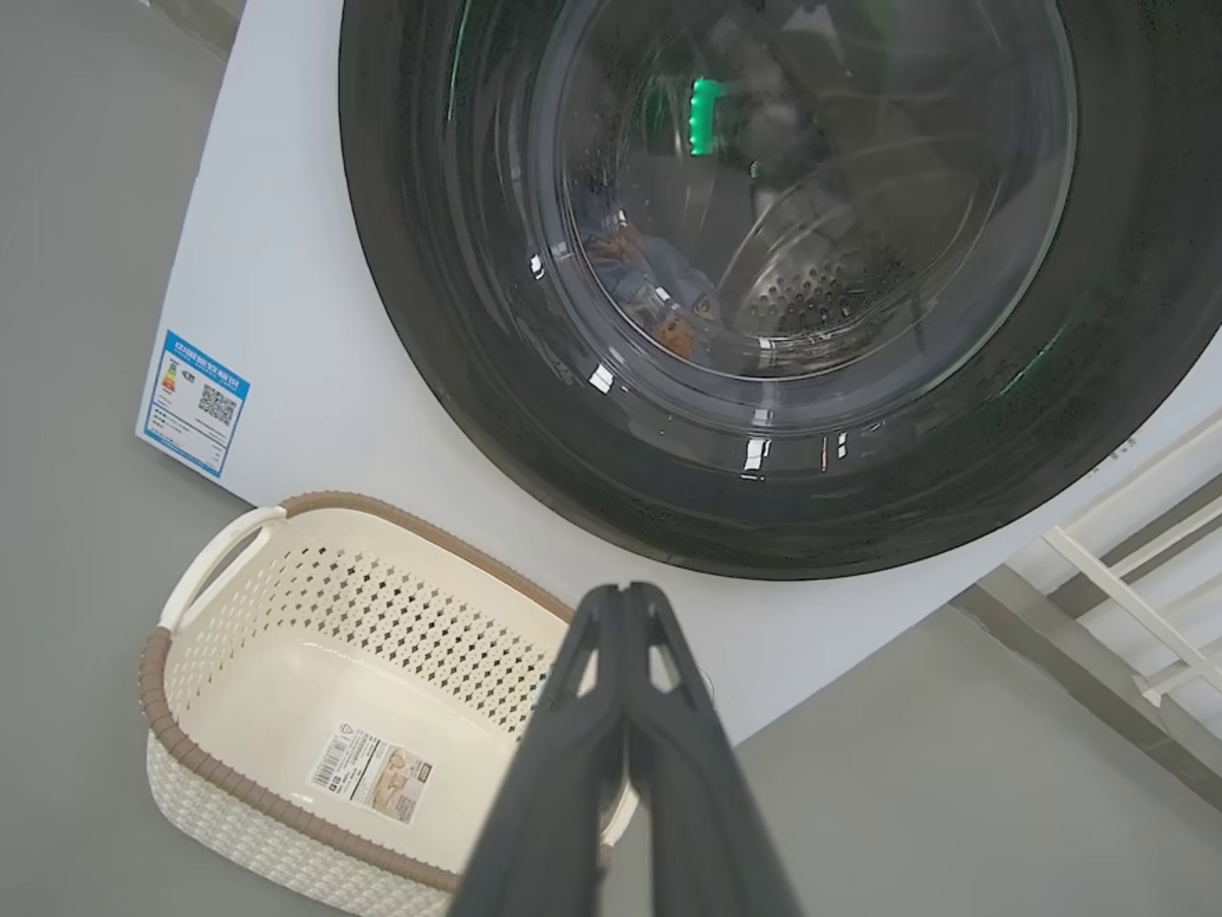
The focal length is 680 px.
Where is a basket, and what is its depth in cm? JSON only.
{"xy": [346, 663], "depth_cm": 52.6}
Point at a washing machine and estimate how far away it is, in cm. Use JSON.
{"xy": [734, 293], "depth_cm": 44.6}
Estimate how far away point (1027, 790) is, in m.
1.08
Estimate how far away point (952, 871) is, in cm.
82.1
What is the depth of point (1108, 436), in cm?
37.2
